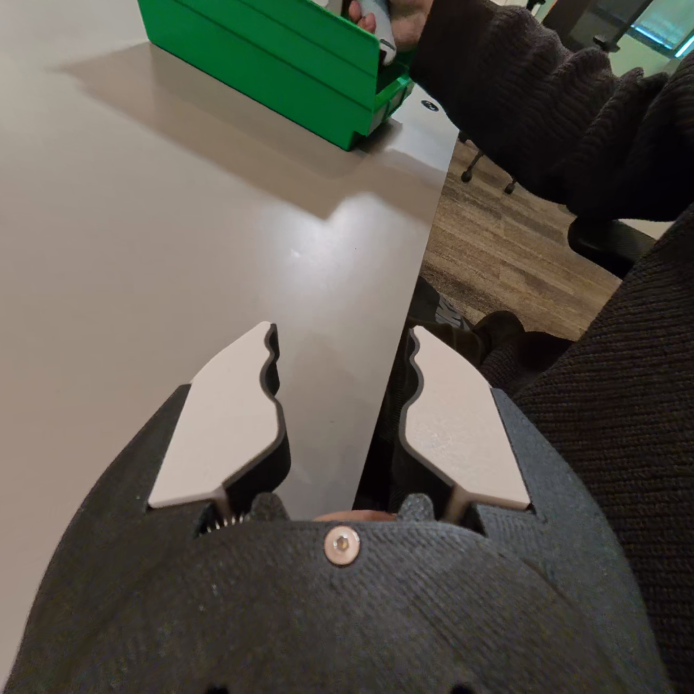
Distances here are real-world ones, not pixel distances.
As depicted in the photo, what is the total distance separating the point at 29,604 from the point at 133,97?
1.275 feet

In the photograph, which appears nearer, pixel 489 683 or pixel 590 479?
pixel 489 683

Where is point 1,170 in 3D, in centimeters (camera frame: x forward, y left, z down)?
(19.9, 23.6, -12.0)

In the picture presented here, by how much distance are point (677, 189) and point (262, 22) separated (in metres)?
0.42

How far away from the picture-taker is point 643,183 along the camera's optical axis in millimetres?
282

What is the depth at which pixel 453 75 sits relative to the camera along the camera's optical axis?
31.5 cm

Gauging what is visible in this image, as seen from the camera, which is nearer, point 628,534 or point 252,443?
point 252,443

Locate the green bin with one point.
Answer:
[270, 64]

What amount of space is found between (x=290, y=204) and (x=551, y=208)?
272.5 centimetres

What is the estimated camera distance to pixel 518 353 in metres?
0.31

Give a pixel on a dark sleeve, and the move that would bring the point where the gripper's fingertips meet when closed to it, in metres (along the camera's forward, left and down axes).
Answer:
(544,105), offset (0.149, -0.201, -0.235)

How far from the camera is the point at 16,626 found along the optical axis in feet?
0.35

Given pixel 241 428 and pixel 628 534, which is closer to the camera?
pixel 241 428

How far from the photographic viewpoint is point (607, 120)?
0.910 feet

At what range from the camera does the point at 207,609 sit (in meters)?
0.04

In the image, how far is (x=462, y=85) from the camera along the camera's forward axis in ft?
1.03

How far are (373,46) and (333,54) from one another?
1.61 inches

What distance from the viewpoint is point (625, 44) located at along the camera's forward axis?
3.19 m

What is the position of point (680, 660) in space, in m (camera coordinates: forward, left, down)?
(0.128, -0.146, 0.138)
